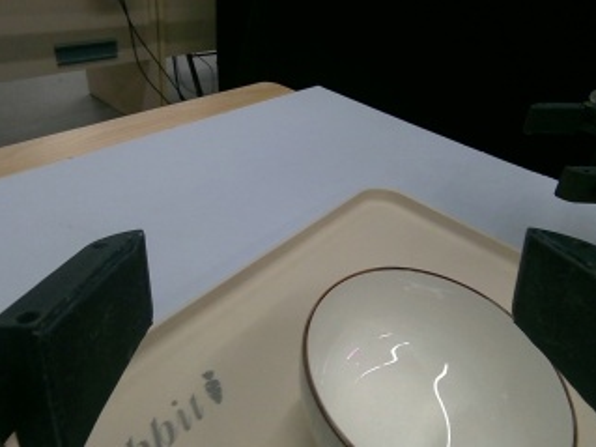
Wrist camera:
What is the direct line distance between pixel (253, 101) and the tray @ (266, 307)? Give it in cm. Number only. 41.3
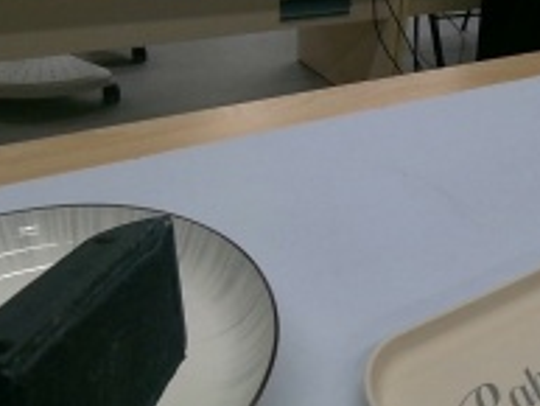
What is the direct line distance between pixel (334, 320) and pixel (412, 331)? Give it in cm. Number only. 4.1
